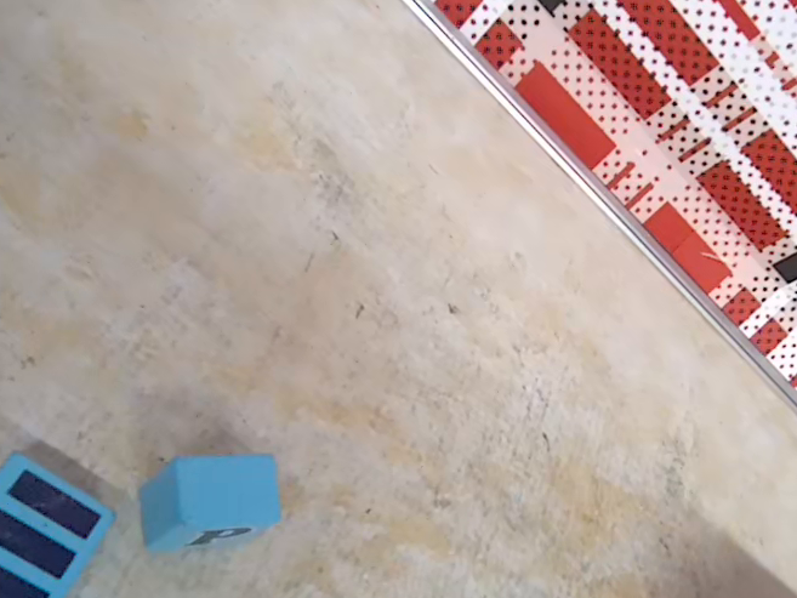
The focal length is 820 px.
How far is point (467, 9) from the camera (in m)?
0.463
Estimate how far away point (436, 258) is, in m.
0.357
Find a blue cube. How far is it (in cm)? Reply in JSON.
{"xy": [212, 499], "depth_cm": 22.1}
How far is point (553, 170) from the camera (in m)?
0.443
